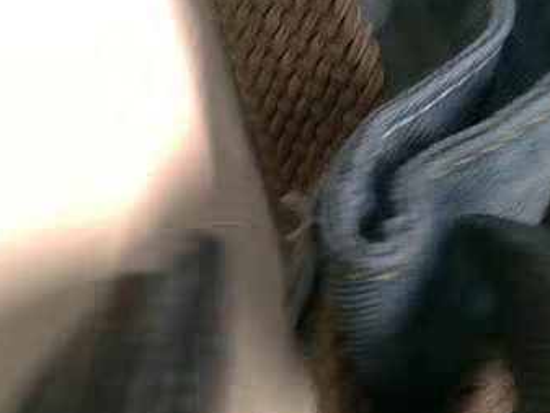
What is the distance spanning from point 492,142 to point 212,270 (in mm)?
44

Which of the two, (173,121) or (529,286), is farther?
(173,121)

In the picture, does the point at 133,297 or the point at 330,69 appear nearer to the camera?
the point at 133,297

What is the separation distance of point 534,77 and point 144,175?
0.222 ft

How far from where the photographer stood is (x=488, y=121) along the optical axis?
0.309 feet

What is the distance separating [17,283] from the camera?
0.096 metres

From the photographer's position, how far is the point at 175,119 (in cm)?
12.1

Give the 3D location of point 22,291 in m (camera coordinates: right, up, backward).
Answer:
(-0.037, -0.012, -0.095)

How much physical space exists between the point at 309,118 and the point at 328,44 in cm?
1.4

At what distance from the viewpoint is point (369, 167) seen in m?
0.086

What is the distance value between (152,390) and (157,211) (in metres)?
0.053

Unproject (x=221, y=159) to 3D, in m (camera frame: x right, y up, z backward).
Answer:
(-0.010, 0.009, -0.122)

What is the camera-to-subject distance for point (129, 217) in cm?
10.9

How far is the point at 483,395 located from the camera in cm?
8.6

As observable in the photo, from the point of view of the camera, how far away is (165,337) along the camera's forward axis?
6.8 centimetres

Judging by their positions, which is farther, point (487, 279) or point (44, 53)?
point (44, 53)

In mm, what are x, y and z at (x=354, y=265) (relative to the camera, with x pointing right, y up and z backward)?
(10, -7, -80)

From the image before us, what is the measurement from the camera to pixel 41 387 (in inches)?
2.61

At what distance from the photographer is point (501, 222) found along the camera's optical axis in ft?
0.298

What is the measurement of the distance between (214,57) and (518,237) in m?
0.072

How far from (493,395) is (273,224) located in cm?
5.1
